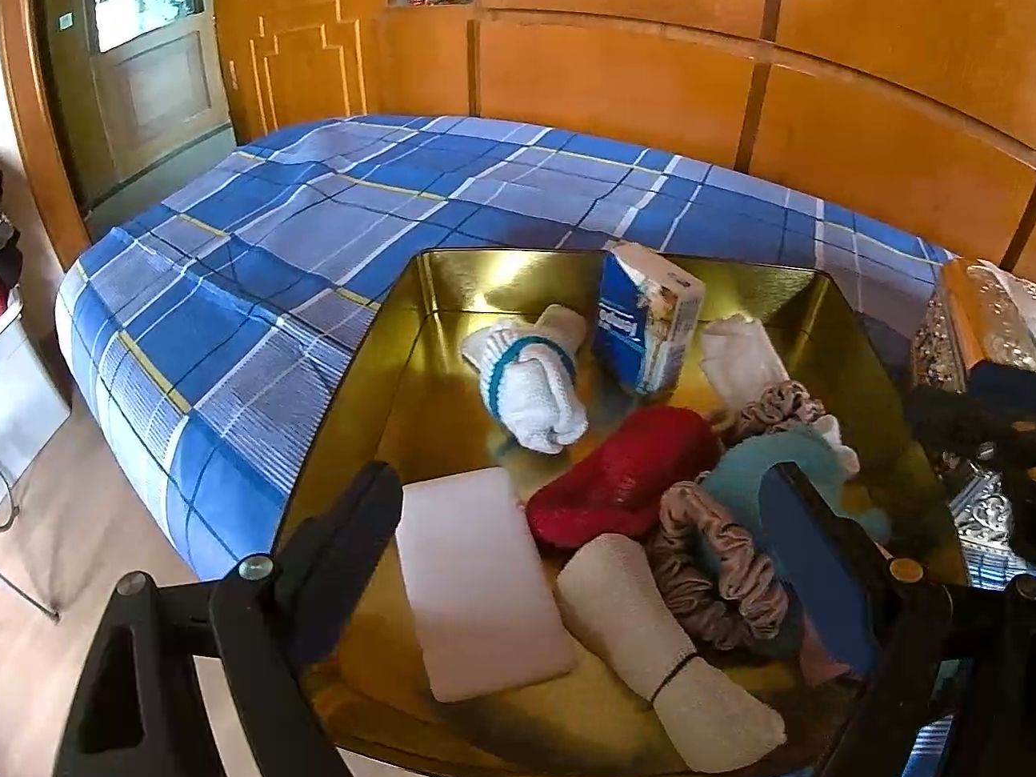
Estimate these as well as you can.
Operator: how wide would u say the blue tissue pack is
In mm, please. Roughly is fine.
Robot: roughly 54 mm
Operator: How far is the gold tray near x=456, y=281 to the pink sponge near x=480, y=585, in mm? Roughly is fine.
Robot: Somewhere around 200 mm.
Operator: What length does the blue tissue pack have, in mm? Roughly is fine.
Robot: My estimate is 78 mm.
Operator: Is the pink scrunchie farther from the camera than the blue tissue pack, or is it the other way around?
Robot: the blue tissue pack
Operator: Please identify which of the beige roll and the red cloth is nearest the camera.
Robot: The closer one is the beige roll.
